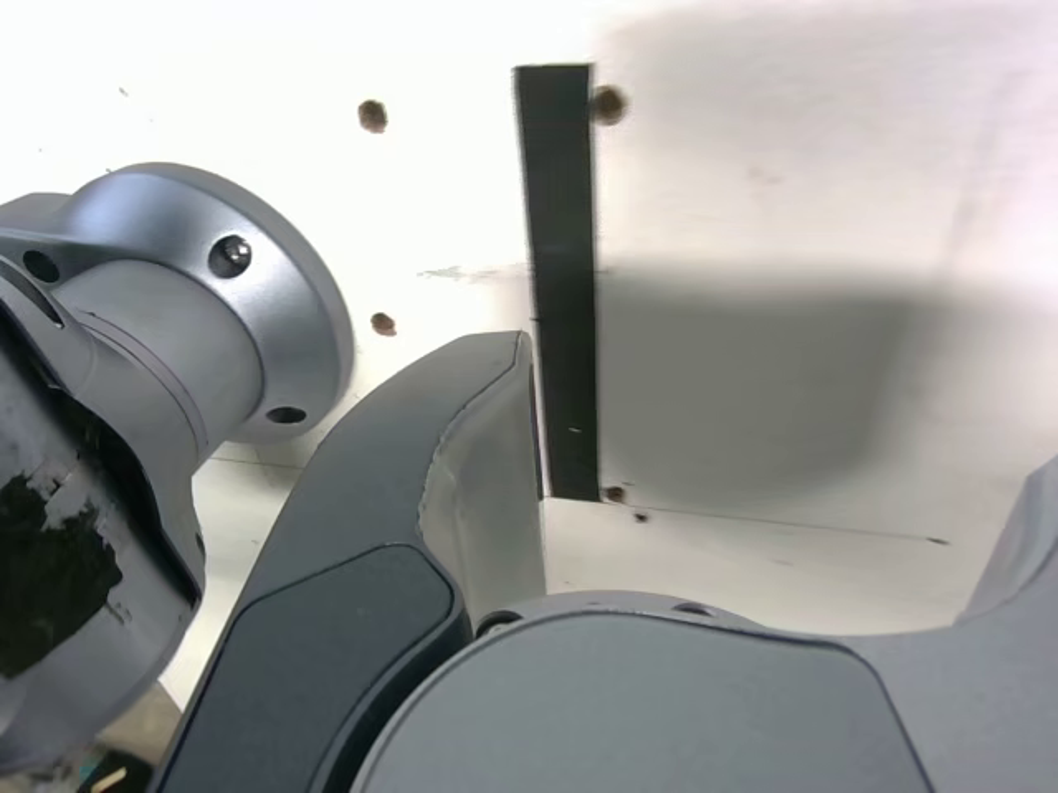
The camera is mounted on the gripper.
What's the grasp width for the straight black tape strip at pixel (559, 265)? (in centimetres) Close to 1.9 cm.
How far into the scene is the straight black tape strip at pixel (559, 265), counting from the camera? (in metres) Depth: 0.190 m.
